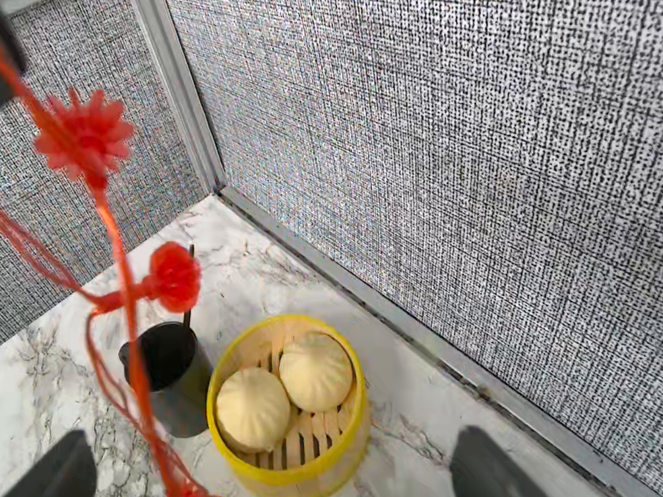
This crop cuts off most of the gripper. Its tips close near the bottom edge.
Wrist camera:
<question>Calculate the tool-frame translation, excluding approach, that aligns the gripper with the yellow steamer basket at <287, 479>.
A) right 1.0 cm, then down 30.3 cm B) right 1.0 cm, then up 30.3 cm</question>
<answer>A) right 1.0 cm, then down 30.3 cm</answer>
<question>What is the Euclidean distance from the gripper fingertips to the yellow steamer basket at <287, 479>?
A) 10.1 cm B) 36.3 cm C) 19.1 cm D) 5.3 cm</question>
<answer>B) 36.3 cm</answer>
